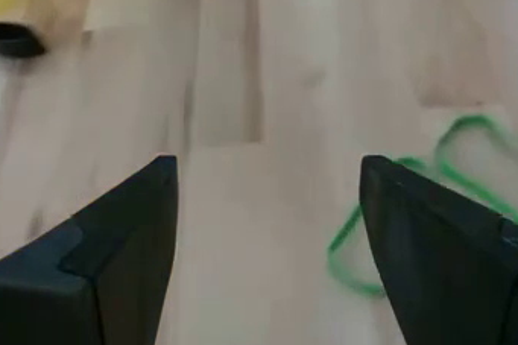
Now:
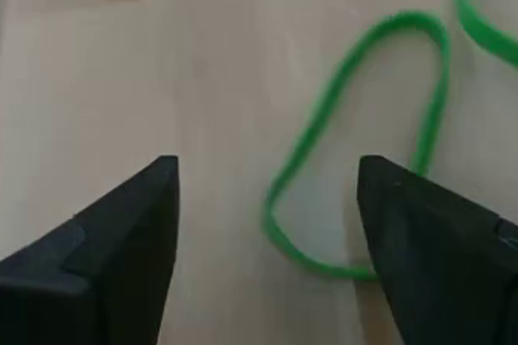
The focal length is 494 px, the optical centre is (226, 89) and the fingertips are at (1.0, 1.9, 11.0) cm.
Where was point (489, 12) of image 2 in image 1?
[456, 163]
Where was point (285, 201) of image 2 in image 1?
[339, 249]
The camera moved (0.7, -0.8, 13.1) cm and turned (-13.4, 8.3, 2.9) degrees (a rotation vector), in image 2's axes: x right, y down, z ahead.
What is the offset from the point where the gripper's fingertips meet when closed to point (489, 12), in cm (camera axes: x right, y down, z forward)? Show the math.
Same point in image 1: (456, 163)
Lens distortion: small
Without the rotation = (456, 163) rotated by (13.4, -8.3, -2.9) degrees = (373, 37)
Parallax in x = 373 - 489 = -116 px
Pixels from centre = 373 - 226 = 147 px
Depth = (focal length * move right - pixels from centre * move ahead) / parallax = (494 * 0.7 - 147 * 13.1) / (-116) = (345.8 - 1925.7) / (-116) = -1579.9 / (-116) = 13.6 cm
Right of the camera = (x - centre x) * depth / focal length = (489 - 226) * 13.6 / 494 = 7.2 cm
Down from the camera = (y - centre y) * depth / focal length = (12 - 89) * 13.6 / 494 = -2.1 cm
Offset = (right, down, depth) - fingertips = (7.2, -2.1, 13.6) - (1.0, 1.9, 11.0) = (6.2, -4.0, 2.6) cm
Between the fingers? no
